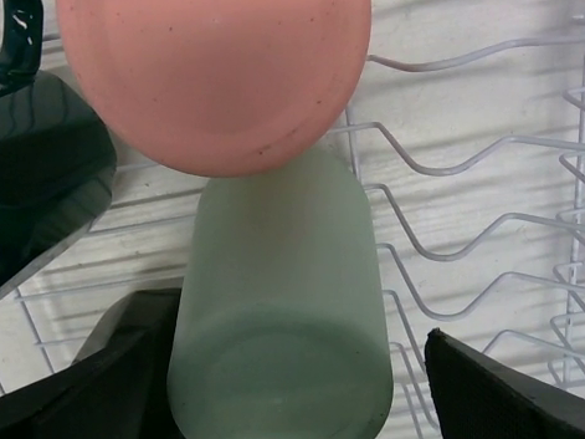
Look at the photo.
required lateral move for the dish rack located at column 492, row 258 ... right
the dark teal mug located at column 0, row 158 horizontal side vs hand ... left
forward reach from the jaw tips to the dark teal mug located at column 0, row 158 (centimeters) ... 4.4
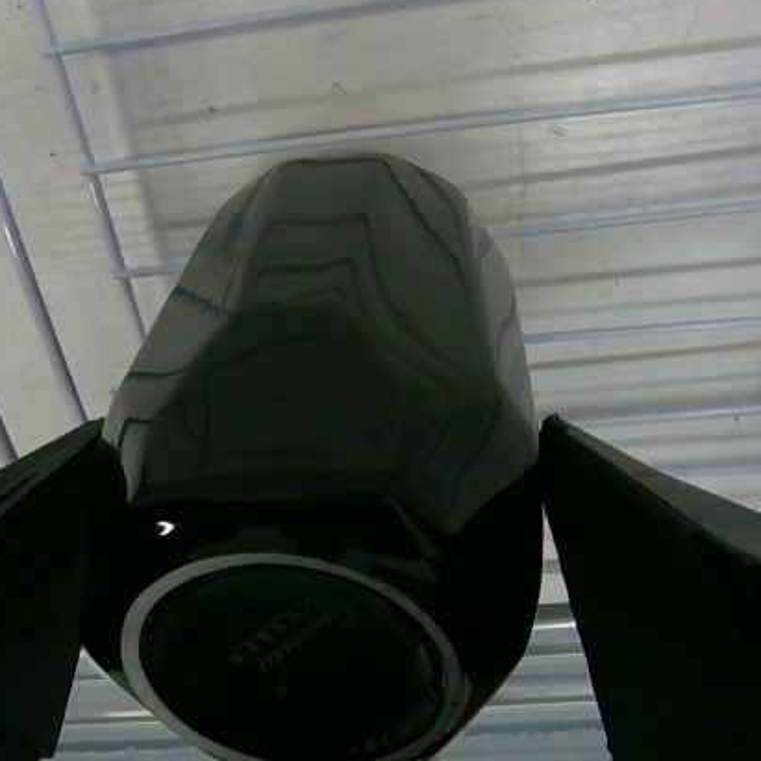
required lateral move for the dish rack located at column 747, row 436 ... right
forward reach from the jaw tips to the dish rack located at column 747, row 436 (centimeters) ... 4.1
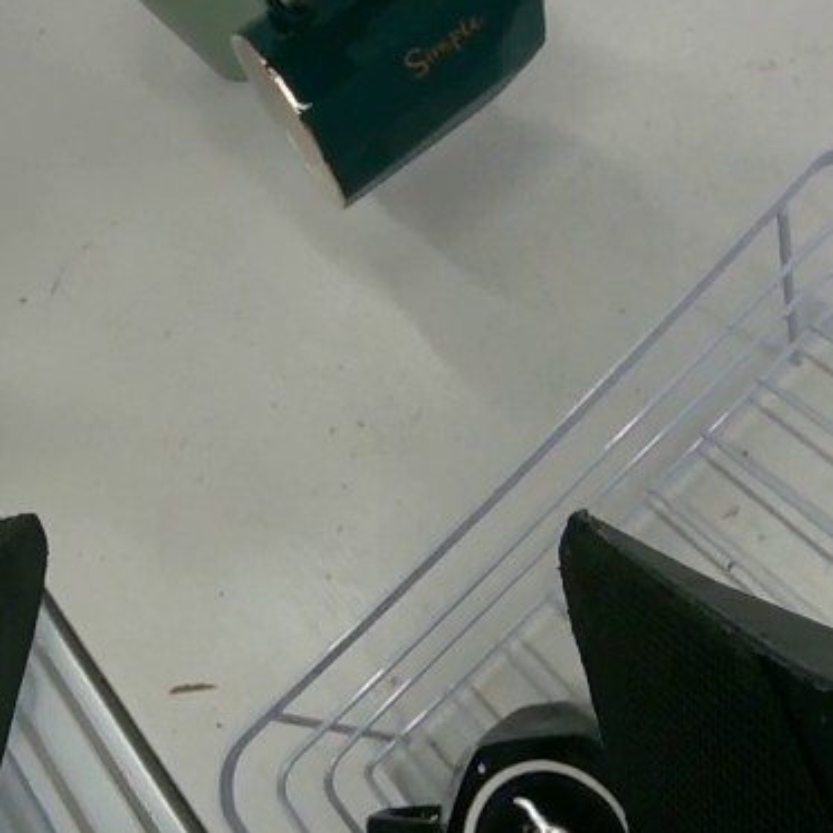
required lateral move for the dark teal mug located at column 391, row 52 ... right
forward reach from the jaw tips to the dark teal mug located at column 391, row 52 (centimeters) ... 22.3
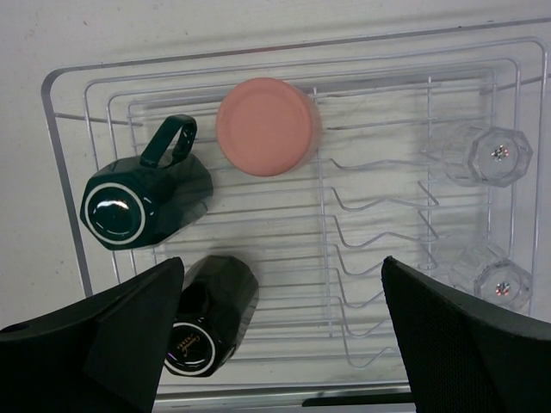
required lateral move for the dish rack located at column 314, row 228 ... right
forward reach from the jaw tips to the dish rack located at column 314, row 228 (centimeters) ... 14.8
